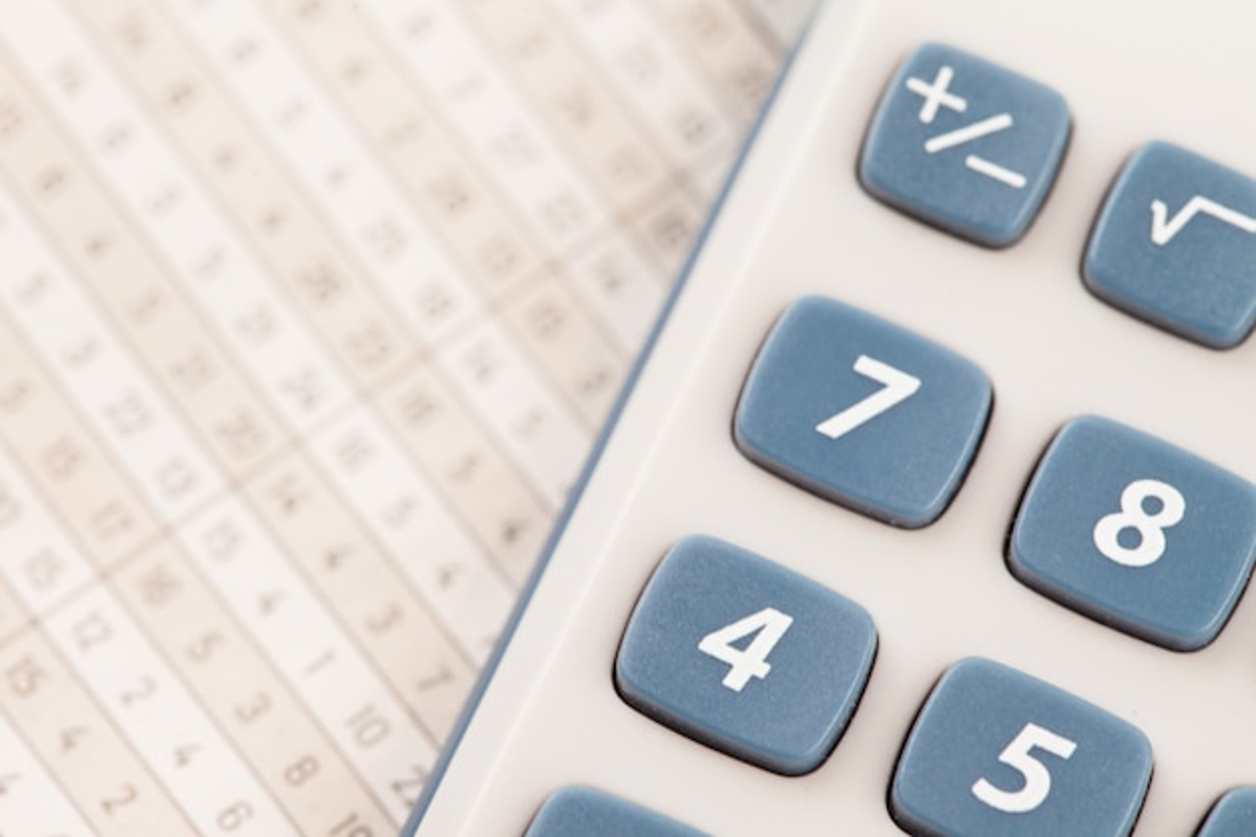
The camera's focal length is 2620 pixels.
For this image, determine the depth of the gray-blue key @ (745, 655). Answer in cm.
13.1 centimeters
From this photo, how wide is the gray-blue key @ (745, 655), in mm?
12 millimeters
